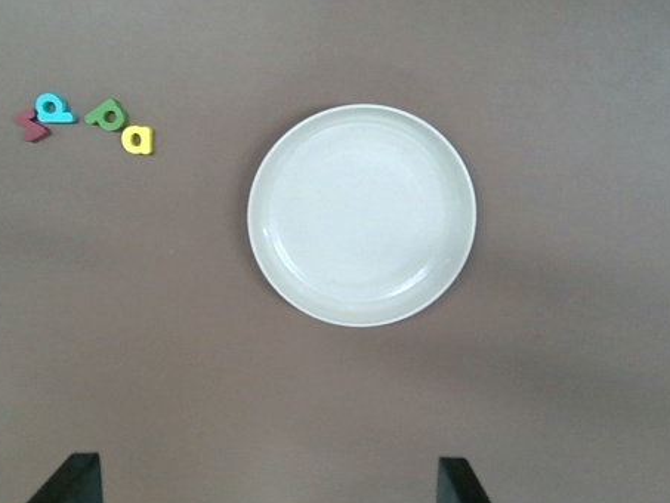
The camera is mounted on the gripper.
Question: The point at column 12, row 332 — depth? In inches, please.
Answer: 22.2 in

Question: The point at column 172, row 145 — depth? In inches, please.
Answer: 20.1 in

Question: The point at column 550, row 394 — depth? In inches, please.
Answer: 22.5 in

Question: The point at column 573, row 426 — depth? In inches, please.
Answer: 22.8 in

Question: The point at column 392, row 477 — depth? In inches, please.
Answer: 23.6 in

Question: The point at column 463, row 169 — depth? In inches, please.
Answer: 19.3 in

